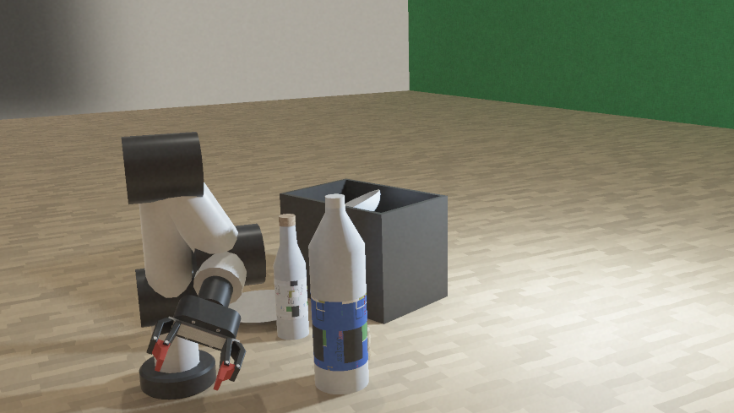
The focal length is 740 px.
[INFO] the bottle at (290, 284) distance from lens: 1.3 meters
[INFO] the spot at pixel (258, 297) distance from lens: 1.6 meters
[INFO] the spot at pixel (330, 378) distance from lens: 1.2 meters
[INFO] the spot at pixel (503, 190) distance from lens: 2.6 meters
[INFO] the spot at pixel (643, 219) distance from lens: 2.1 meters
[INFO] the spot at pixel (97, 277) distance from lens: 1.8 meters
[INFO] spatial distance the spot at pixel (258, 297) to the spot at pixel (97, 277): 0.5 meters
